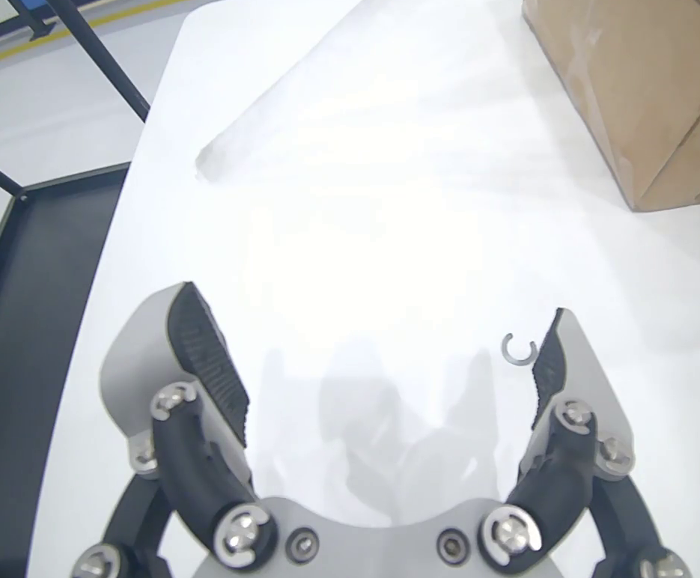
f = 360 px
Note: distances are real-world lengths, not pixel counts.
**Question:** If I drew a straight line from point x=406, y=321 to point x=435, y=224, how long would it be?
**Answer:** About 70 mm.

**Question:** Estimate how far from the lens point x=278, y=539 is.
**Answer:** About 60 mm.

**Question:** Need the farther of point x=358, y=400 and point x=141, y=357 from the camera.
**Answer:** Point x=358, y=400.

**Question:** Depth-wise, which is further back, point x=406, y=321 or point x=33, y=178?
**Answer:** Point x=33, y=178.

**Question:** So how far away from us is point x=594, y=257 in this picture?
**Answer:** About 198 mm.

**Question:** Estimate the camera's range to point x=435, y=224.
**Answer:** About 231 mm.

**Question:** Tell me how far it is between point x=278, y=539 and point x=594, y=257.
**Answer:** About 217 mm.

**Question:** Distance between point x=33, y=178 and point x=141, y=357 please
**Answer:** About 1808 mm.

